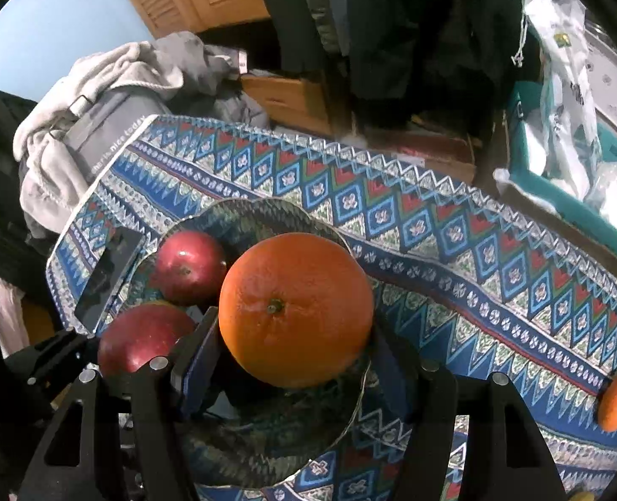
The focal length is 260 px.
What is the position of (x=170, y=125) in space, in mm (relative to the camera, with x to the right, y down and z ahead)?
(-237, -218, 369)

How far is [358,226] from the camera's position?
0.239 metres

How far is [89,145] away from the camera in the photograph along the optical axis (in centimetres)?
34.9

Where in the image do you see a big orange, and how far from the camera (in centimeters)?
(296,307), 8.7 centimeters

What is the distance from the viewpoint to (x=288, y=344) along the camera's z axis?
8.6cm

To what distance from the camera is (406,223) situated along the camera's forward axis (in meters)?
0.224

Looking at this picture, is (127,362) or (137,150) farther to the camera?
(137,150)

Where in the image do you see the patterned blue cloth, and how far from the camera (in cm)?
(451, 269), 17.9 cm

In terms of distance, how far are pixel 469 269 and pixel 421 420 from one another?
6.32 inches

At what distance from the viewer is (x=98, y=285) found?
0.917ft

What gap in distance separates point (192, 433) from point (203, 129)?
0.394m

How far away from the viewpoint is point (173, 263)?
0.667 ft

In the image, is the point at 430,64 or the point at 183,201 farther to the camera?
the point at 430,64

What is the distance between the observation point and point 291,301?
8.8 cm

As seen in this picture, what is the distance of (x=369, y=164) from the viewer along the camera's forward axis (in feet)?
0.816

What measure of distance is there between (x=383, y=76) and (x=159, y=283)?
42.5 cm

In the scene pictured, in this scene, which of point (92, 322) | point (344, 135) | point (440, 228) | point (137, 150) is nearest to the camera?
point (440, 228)

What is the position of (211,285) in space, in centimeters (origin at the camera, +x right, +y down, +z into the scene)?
(-8.4, 3.1, 21.4)

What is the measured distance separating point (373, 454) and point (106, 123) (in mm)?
639
